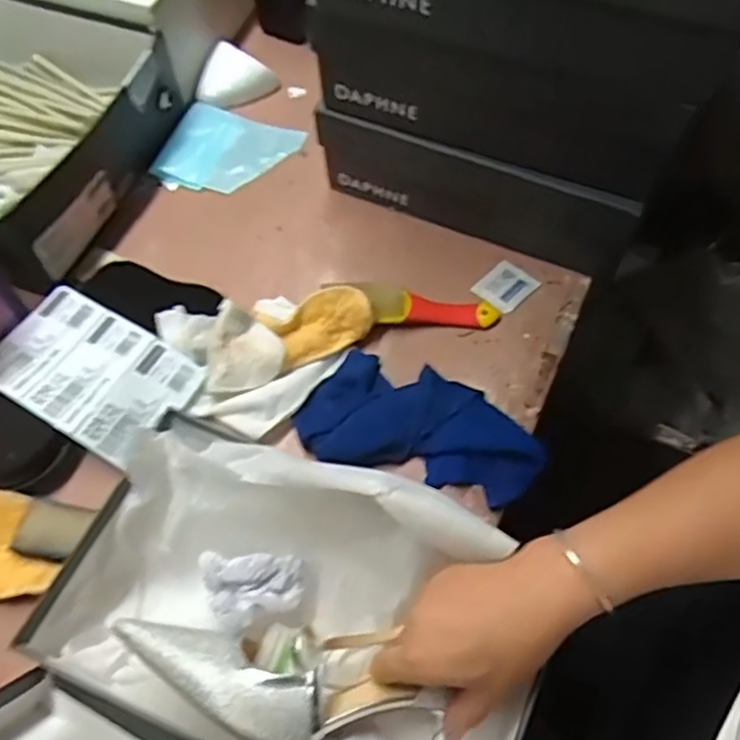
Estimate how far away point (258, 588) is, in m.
0.444
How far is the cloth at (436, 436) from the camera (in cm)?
55.5
